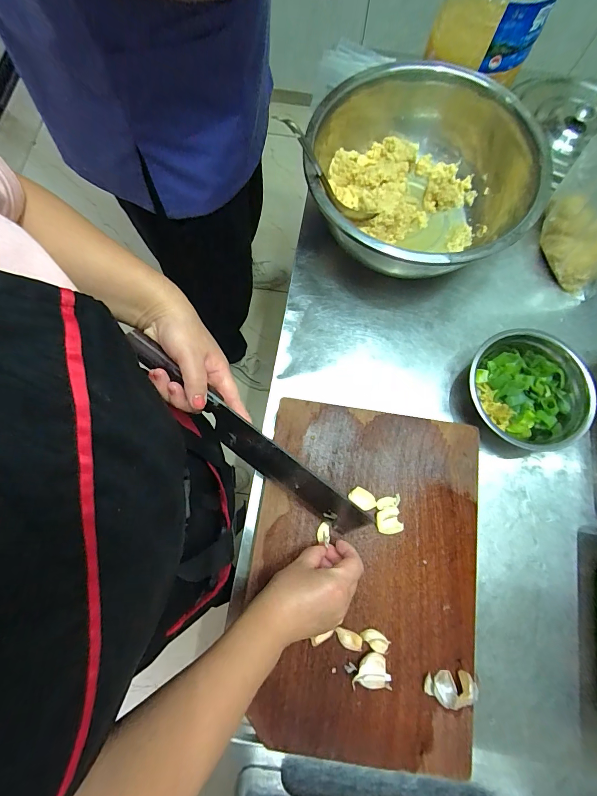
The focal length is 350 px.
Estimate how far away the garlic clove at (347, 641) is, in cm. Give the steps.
Opposite edges: (335, 634), (363, 644)
Physical span: about 3.4 cm
Span in pixels = sqrt((363 - 335)^2 + (644 - 634)^2) = 30 px
Distance = focal length * physical span / span in pixels = 350 * 3.4 / 30 = 39.7 cm
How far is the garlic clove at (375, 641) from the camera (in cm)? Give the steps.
Opposite edges: (362, 631), (386, 654)
Physical span: about 3.9 cm
Span in pixels = sqrt((386 - 362)^2 + (654 - 631)^2) = 33 px
Distance = focal length * physical span / span in pixels = 350 * 3.9 / 33 = 41.4 cm
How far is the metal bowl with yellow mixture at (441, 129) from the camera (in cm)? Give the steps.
Opposite edges: (303, 165), (552, 165)
Physical span: about 38.0 cm
Span in pixels = 552 - 303 = 249 px
Distance = focal length * physical span / span in pixels = 350 * 38.0 / 249 = 53.4 cm
